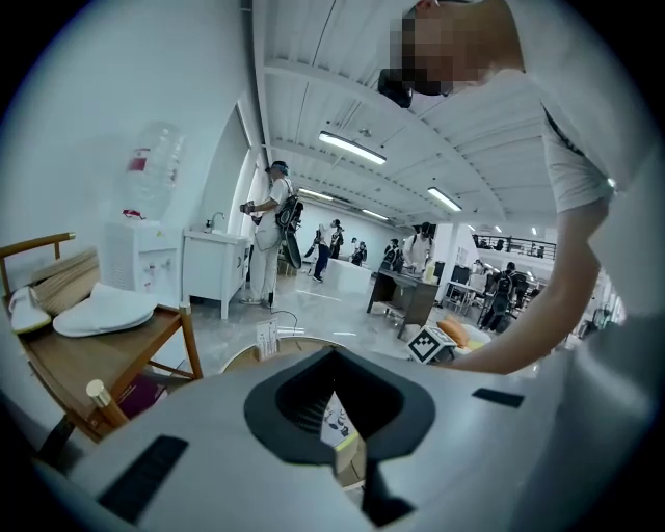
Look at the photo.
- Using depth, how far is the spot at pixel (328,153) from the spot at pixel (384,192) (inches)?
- Somewhere around 82.0 in.
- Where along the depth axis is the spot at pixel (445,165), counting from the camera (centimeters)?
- That's 232.6 cm.
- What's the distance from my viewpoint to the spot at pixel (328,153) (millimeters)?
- Looks like 3148 mm.
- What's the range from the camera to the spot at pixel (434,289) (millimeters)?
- The depth is 1846 mm.
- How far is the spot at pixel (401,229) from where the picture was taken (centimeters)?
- The camera is 486.7 cm from the spot at pixel (401,229).
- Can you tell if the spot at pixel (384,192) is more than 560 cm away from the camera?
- nope
